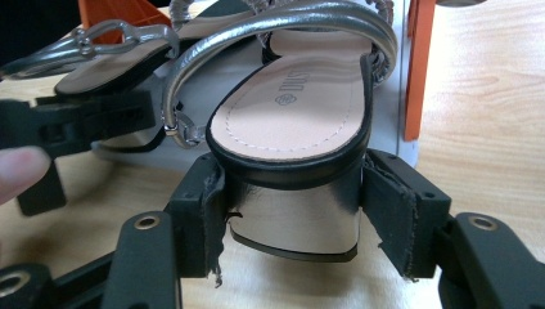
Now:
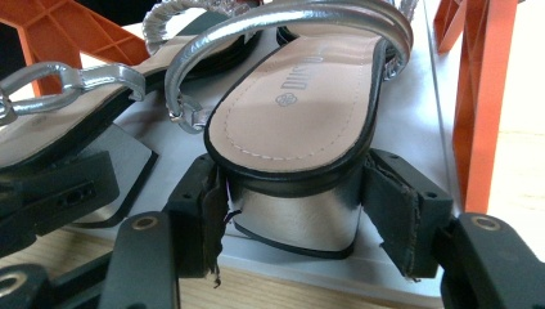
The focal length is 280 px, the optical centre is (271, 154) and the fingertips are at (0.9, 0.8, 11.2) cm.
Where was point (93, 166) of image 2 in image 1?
[140, 97]
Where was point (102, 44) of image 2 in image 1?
[138, 18]
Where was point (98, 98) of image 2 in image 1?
[144, 53]
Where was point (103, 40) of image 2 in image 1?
[139, 15]
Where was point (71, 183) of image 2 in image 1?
[128, 107]
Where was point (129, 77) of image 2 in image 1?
[170, 36]
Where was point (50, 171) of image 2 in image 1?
[116, 95]
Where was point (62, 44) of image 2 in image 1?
[109, 14]
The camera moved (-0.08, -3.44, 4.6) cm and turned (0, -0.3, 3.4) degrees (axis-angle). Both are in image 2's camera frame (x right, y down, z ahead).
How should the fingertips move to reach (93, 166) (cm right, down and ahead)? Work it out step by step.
In image 1: (140, 97)
Lens distortion: small
With the camera's turn undone = (140, 97) rotated by (0, 0.3, -3.4) degrees = (139, 105)
Shift in y = 105 − 166 = -61 px
Pixels from centre = 105 − 154 = -49 px
Depth = (focal length × move down − pixels from centre × move ahead) ÷ shift = (280 × (-3.44) − (-49) × 4.6) ÷ (-61) = (-963.2 − (-225.4)) ÷ (-61) = -737.8 ÷ (-61) = 12.1 cm
Right of the camera = (x − centre x) × depth ÷ focal length = (93 − 271) × 12.1 ÷ 280 = -7.7 cm
Down from the camera = (y − centre y) × depth ÷ focal length = (166 − 154) × 12.1 ÷ 280 = 0.5 cm
From the fingertips = (right, down, depth) − fingertips = (-7.7, 0.5, 12.1) − (0.9, 0.8, 11.2) = (-8.6, -0.3, 0.9) cm
Between the fingers? no
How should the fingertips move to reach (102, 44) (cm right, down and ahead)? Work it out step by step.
In image 1: (138, 18)
Lens distortion: small
With the camera's turn undone = (138, 18) rotated by (0, 0.3, -3.4) degrees = (132, 26)
Shift in x = 132 − 102 = 30 px
Pixels from centre = 132 − 271 = -139 px
Depth = (focal length × move right − pixels from centre × move ahead) ÷ shift = (280 × (-0.08) − (-139) × 4.6) ÷ 30 = (-22.4 − (-639.4)) ÷ 30 = 617 ÷ 30 = 20.6 cm
Right of the camera ≈ -12.6 cm
Down from the camera ≈ -8.2 cm
From the fingertips = (right, down, depth) − fingertips = (-12.6, -8.2, 20.6) − (0.9, 0.8, 11.2) = (-13.5, -9.0, 9.4) cm
Between the fingers? no
